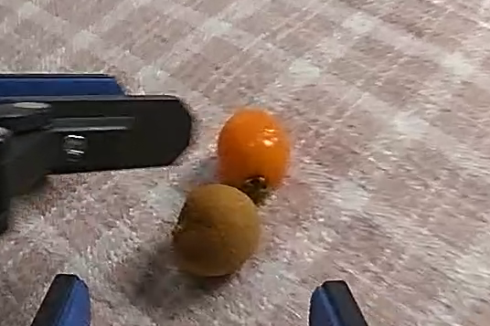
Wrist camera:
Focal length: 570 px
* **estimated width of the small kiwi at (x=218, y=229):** 0.9 inches
